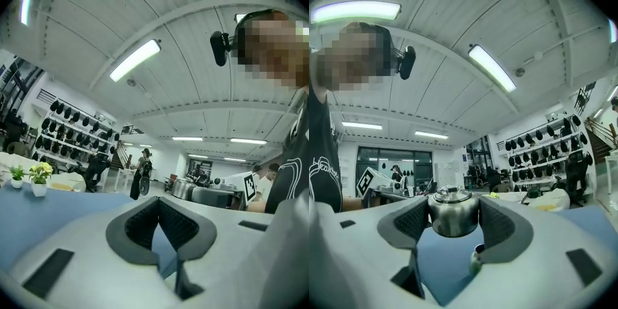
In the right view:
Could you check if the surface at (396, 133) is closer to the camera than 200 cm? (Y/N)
N
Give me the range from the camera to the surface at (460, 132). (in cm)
340.9 cm
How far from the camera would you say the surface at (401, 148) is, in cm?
365.8 cm
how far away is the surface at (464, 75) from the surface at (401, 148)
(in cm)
386.6 cm
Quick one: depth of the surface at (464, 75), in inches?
57.0 in
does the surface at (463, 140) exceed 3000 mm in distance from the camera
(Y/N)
Y
